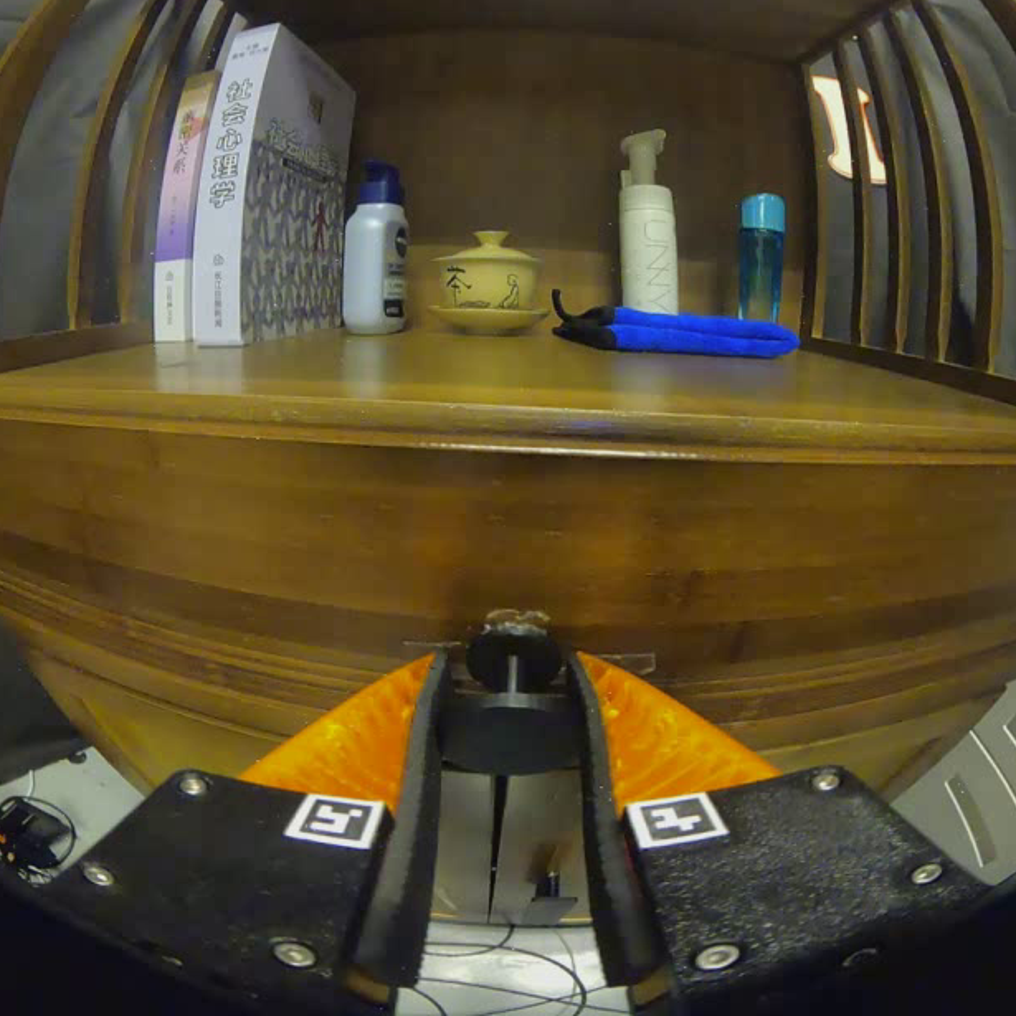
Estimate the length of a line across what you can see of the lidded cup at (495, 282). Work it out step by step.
Physical size ≈ 6.5 cm
Edge pixels: (440, 282), (536, 282)
Apparent size = 536 - 440 = 96 px
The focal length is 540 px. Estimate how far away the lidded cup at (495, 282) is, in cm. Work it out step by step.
Depth = focal length · physical size / apparent size = 540 · 6.5 / 96 = 36.6 cm
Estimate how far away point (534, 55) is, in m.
0.383
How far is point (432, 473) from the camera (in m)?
0.139
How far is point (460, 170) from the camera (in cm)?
42.2
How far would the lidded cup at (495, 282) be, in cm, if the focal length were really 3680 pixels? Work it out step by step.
Depth = focal length · physical size / apparent size = 3680 · 6.5 / 96 = 249.2 cm
